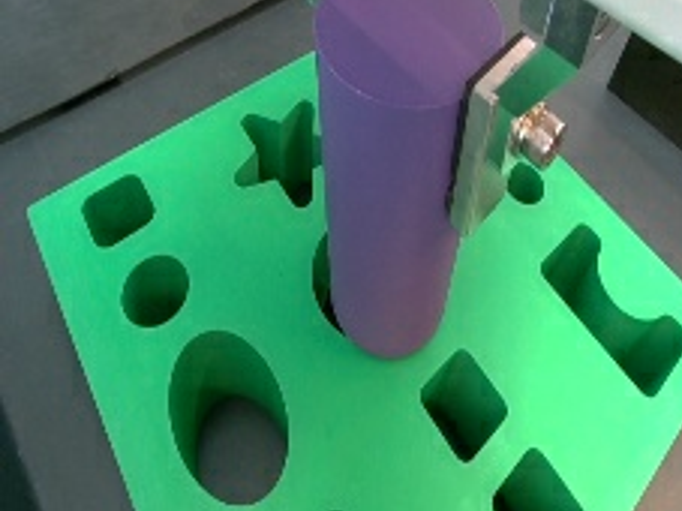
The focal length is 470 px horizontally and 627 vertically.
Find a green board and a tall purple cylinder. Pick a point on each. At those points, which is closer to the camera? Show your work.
Green board: at (494, 467), depth ≈ 17.5 cm
Tall purple cylinder: at (398, 37), depth ≈ 12.1 cm
Comparison: 12.1 < 17.5
Answer: tall purple cylinder
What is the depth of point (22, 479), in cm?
20.2
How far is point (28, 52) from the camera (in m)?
0.289
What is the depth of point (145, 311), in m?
0.213
